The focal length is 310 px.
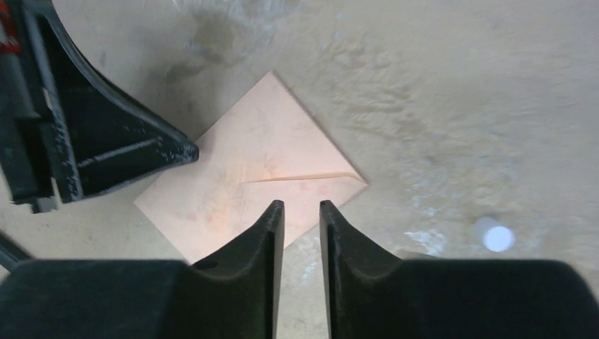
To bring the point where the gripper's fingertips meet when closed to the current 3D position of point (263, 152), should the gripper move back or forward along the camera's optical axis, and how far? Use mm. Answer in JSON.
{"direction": "forward", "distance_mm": 92}

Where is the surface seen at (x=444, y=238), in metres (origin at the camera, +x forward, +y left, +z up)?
(0.241, -0.110, -0.051)

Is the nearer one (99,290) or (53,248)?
(99,290)

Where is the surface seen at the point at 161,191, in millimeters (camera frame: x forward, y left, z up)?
(255, 120, -14)

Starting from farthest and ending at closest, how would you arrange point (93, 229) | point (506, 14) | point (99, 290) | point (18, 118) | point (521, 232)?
point (93, 229)
point (521, 232)
point (506, 14)
point (18, 118)
point (99, 290)

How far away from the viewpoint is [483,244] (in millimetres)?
238

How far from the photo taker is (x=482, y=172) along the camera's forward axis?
0.749 ft

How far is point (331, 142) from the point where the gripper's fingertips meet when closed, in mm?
102

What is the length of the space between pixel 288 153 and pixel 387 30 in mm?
114

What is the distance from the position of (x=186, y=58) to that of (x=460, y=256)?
0.27 m

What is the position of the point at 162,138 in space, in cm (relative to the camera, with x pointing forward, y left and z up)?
(20.4, 9.5, 2.4)

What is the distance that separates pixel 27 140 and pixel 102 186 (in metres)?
0.05

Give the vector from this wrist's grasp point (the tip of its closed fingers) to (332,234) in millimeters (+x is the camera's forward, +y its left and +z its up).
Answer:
(-39, -12, 4)

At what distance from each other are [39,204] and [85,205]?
13.2 centimetres

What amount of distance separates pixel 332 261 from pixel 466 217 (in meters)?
0.17

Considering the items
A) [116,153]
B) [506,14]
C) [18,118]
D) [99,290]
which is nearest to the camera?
[99,290]

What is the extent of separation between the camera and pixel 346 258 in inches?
3.37

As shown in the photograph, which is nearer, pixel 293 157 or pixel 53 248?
pixel 293 157

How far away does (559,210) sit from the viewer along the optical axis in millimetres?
228

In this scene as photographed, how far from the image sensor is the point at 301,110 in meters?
0.23

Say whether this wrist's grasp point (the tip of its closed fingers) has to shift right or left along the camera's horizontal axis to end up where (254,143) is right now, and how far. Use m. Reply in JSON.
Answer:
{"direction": "left", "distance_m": 0.038}

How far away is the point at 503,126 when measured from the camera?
220 millimetres

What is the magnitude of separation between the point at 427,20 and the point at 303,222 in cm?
17.4

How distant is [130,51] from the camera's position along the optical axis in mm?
235

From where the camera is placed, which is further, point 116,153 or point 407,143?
point 407,143

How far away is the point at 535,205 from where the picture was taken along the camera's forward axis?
22.9 centimetres

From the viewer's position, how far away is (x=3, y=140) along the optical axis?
133 mm
